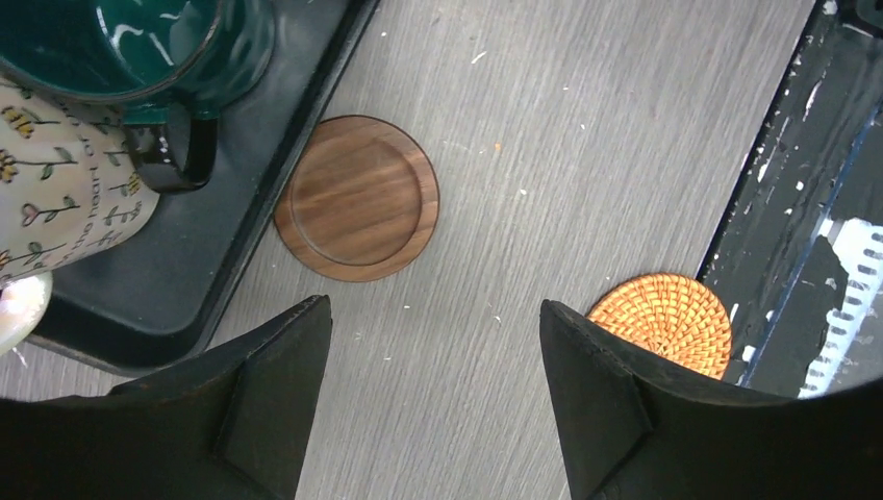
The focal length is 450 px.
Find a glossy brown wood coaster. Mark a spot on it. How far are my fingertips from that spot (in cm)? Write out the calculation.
Where the fingertips would meet: at (433, 307), depth ≈ 14.9 cm
Glossy brown wood coaster: at (357, 210), depth ≈ 24.6 cm
Ahead = object depth - fingertip depth = 24.6 - 14.9 = 9.7 cm
Right of the fingertips ≈ -4.3 cm
Down from the fingertips ≈ -4.1 cm
Distance = √(ahead² + right² + down²) = √(9.7² + (-4.3)² + (-4.1)²) = 11.4 cm
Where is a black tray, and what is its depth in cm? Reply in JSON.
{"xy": [142, 296], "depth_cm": 24.4}
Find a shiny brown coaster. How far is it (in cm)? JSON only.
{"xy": [660, 311], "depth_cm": 28.3}
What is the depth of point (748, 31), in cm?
25.5
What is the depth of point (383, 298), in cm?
26.4
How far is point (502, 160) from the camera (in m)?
0.254
